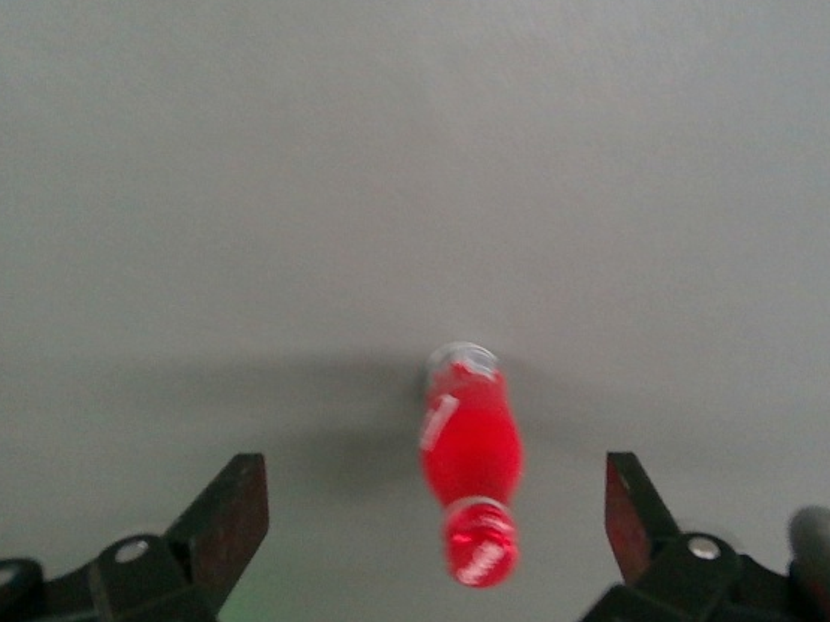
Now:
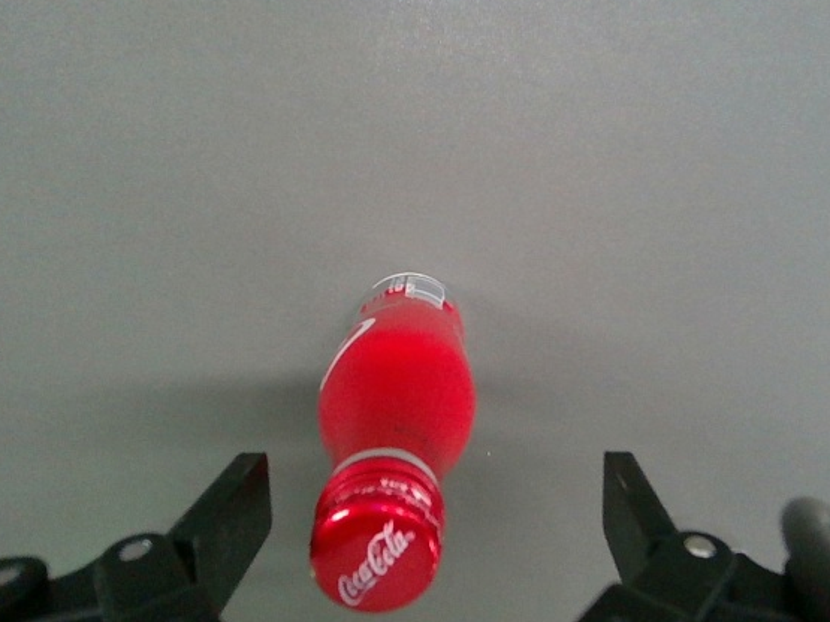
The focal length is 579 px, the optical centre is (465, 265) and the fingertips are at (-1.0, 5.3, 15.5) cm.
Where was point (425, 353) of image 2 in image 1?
[490, 428]
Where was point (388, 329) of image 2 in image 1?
[467, 410]
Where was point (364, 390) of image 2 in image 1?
[454, 455]
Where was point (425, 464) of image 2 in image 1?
[501, 504]
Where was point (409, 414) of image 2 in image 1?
[483, 472]
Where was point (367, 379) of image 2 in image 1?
[455, 447]
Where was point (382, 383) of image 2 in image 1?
[465, 450]
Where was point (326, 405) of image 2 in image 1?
[433, 464]
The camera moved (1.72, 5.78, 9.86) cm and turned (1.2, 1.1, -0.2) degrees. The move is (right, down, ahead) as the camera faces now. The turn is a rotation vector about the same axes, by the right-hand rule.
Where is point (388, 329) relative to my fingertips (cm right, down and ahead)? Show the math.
Match in image 1: (467, 410)
Lens distortion: small
Without the rotation = (467, 410) rotated by (-1.2, -1.1, 0.2) degrees = (455, 423)
Disparity in y = 423 - 329 = 94 px
Pixels from centre = 423 - 265 = 158 px
Depth = (focal length * move down - pixels from centre * move ahead) / disparity = (579 * 5.78 - 158 * 9.86) / 94 = (3346.62 - 1557.88) / 94 = 1788.74 / 94 = 19.0 cm
Right of the camera = (x - centre x) * depth / focal length = (388 - 465) * 19.0 / 579 = -2.5 cm
Down from the camera = (y - centre y) * depth / focal length = (329 - 265) * 19.0 / 579 = 2.1 cm
Offset = (right, down, depth) - fingertips = (-2.5, 2.1, 19.0) - (-1.0, 5.3, 15.5) = (-1.5, -3.2, 3.5) cm
Between the fingers? no
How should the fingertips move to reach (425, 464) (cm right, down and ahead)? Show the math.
Match in image 1: (501, 504)
Lens distortion: small
Without the rotation = (501, 504) rotated by (-1.2, -1.1, 0.2) degrees = (489, 518)
Disparity in x = 489 - 425 = 64 px
Pixels from centre = 489 - 465 = 24 px
Depth = (focal length * move right - pixels from centre * move ahead) / disparity = (579 * 1.72 - 24 * 9.86) / 64 = (995.88 - 236.64) / 64 = 759.24 / 64 = 11.9 cm
Right of the camera = (x - centre x) * depth / focal length = (425 - 465) * 11.9 / 579 = -0.8 cm
Down from the camera = (y - centre y) * depth / focal length = (464 - 265) * 11.9 / 579 = 4.1 cm
Offset = (right, down, depth) - fingertips = (-0.8, 4.1, 11.9) - (-1.0, 5.3, 15.5) = (0.2, -1.2, -3.6) cm
Between the fingers? maybe
